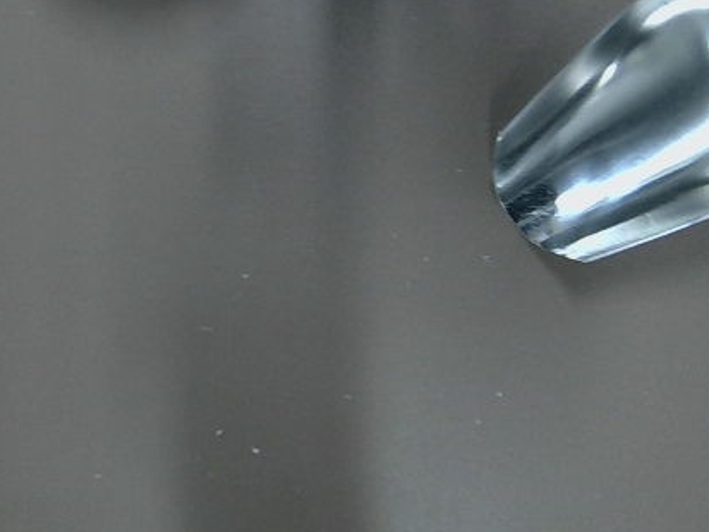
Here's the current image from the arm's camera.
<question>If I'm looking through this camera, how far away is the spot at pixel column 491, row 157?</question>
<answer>approx. 38.4 centimeters</answer>
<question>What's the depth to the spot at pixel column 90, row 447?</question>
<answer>approx. 39.2 centimeters</answer>
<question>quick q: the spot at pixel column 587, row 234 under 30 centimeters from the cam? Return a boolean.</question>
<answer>false</answer>
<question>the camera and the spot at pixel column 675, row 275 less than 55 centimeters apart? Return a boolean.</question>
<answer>true</answer>
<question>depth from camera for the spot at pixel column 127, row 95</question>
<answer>approx. 39.3 centimeters</answer>
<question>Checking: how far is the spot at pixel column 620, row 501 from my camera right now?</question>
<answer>approx. 38.0 centimeters</answer>
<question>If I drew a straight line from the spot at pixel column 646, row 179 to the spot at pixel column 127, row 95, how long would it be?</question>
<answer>approx. 25.0 centimeters</answer>
